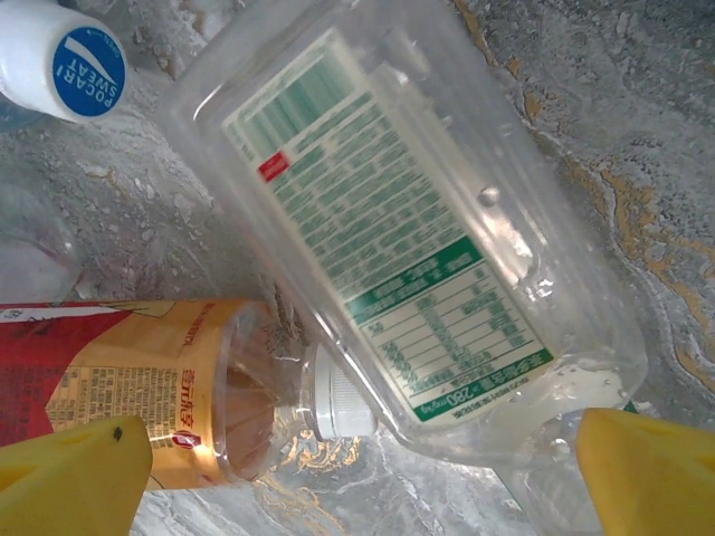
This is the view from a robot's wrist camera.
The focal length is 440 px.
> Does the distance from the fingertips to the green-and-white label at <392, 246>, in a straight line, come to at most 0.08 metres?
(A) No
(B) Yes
B
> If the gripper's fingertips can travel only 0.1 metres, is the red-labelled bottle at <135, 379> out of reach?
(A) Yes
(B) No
B
